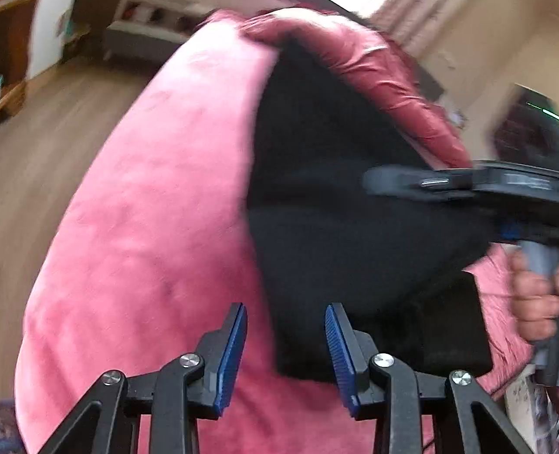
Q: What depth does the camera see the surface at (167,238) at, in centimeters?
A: 23.7
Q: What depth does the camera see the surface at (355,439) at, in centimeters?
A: 18.8
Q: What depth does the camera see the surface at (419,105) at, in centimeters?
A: 116.6
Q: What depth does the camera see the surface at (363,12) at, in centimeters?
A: 137.1
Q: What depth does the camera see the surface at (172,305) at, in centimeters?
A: 19.9
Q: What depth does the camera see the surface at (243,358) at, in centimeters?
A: 20.0
